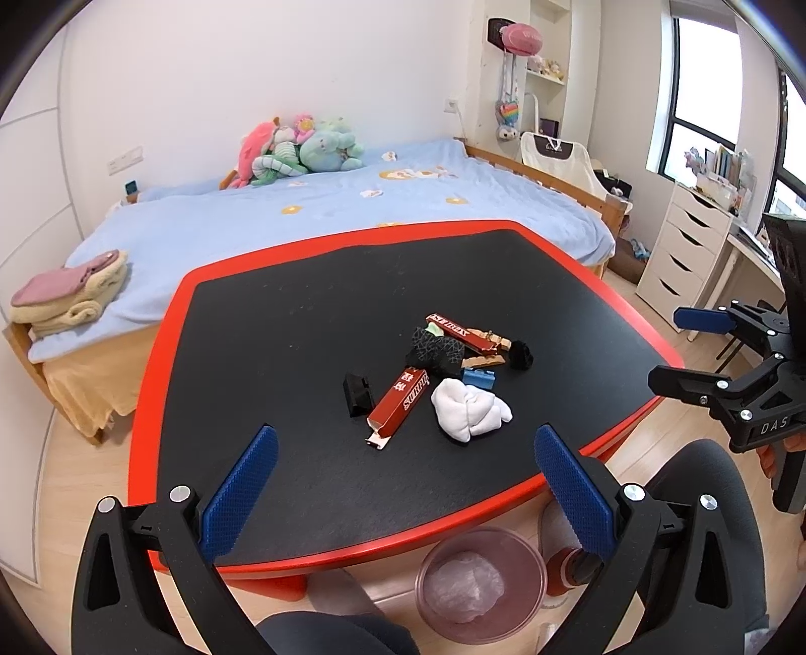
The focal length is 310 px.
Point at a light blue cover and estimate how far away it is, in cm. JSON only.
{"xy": [191, 226], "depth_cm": 79.0}
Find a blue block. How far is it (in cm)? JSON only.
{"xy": [471, 374], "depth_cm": 30.7}
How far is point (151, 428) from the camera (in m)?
0.24
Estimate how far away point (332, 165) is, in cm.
119.9
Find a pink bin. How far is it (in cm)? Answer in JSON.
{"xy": [522, 567], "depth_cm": 41.7}
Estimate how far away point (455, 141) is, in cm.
145.9
